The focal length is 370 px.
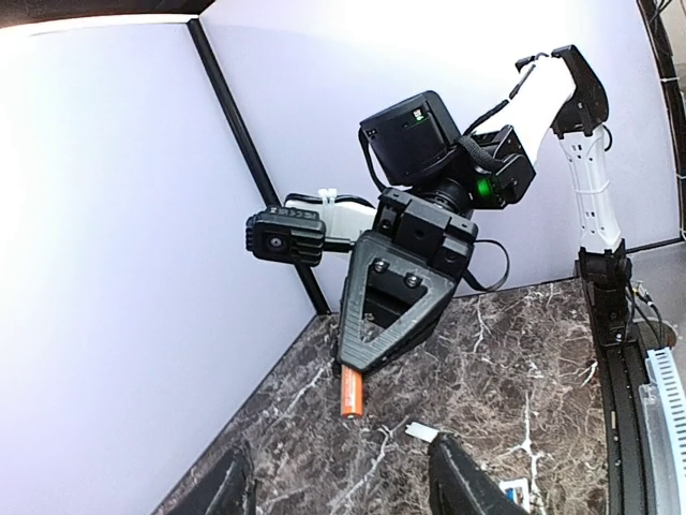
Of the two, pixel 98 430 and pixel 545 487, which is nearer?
pixel 545 487

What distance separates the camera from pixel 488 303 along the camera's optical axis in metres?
0.755

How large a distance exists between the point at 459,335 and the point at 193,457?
60.9 cm

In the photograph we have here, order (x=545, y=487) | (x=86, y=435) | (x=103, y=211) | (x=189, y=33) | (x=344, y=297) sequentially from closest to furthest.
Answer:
1. (x=344, y=297)
2. (x=545, y=487)
3. (x=86, y=435)
4. (x=103, y=211)
5. (x=189, y=33)

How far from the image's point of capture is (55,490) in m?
0.414

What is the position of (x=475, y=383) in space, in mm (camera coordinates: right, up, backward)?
(237, -208, -563)

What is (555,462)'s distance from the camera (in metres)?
0.358

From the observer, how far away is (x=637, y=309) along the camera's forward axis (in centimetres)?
49.0

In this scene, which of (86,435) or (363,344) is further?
(86,435)

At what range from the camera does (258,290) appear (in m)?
0.942

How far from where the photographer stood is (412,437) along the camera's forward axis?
51.5cm

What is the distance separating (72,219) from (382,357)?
25.52 inches

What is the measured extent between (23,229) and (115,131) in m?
0.292

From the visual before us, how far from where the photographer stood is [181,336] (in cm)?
72.3

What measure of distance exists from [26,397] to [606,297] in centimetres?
98.4

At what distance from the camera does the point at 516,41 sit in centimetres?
58.5

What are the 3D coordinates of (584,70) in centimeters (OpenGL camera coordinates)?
(31.6, 23.7, -34.6)

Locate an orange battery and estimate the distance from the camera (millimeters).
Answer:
(351, 394), 172 millimeters
